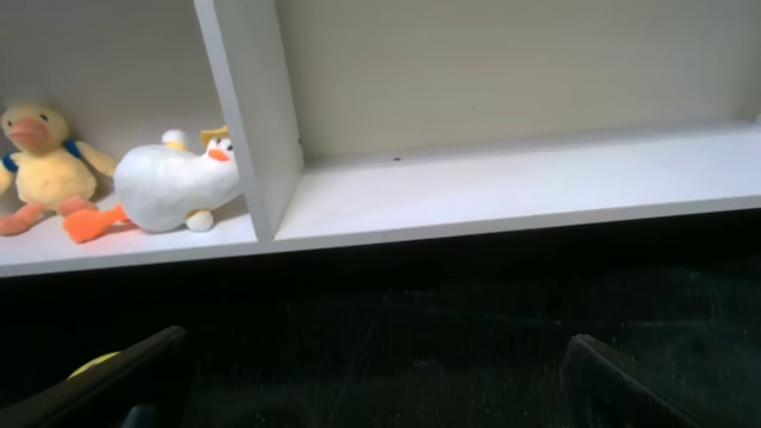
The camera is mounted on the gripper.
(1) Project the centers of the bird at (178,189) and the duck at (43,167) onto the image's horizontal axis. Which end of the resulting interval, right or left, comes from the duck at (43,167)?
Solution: Left
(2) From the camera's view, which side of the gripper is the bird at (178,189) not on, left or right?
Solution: Right
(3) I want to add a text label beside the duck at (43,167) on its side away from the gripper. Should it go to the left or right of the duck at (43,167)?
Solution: Left
